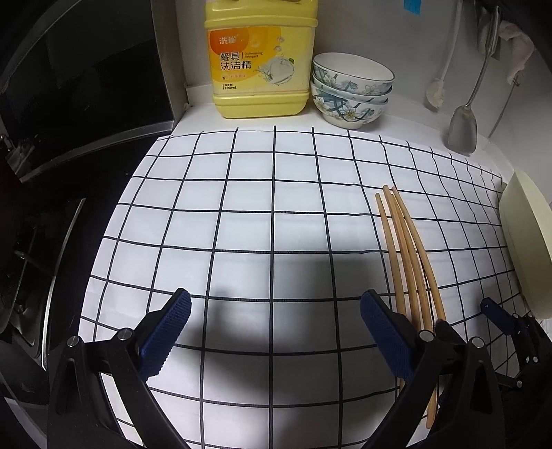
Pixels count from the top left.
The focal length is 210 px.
Q1. Is the separation between pixel (435, 314) and the camera under 11 inches? Reply YES or NO.
A1. YES.

Q2. I'd like to know which is nearer the camera: the yellow detergent bottle at (260, 59) or the chopsticks at (411, 256).
A2. The chopsticks.

Q3. does pixel (241, 203) sit closer to the lens than pixel (366, 367) does
Reply YES or NO.
A3. NO.

Q4. In three-dimensional space, how far apart are the chopsticks at (411, 256) and the yellow detergent bottle at (260, 59)?
A4. Approx. 10.9 inches.

Q5. Estimate how far from the lens pixel (263, 193) is.
A5. Approx. 7.8 inches.

Q6. How do pixel (410, 294) and pixel (139, 378) compare, which is closer to the camera?
A6. Pixel (139, 378).

Q7. Measure the straight-line distance from pixel (435, 314) to pixel (263, 193).
A7. Approx. 7.8 inches.

